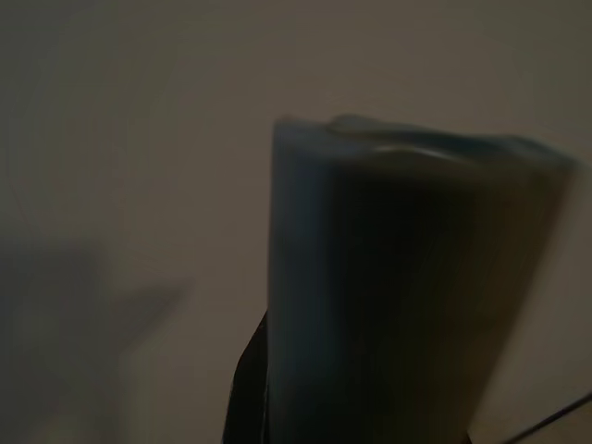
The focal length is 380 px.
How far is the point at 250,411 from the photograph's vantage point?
6.6 centimetres

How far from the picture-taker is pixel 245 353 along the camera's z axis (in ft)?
0.24

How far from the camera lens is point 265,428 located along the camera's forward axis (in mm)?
66

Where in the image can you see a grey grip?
(398, 286)
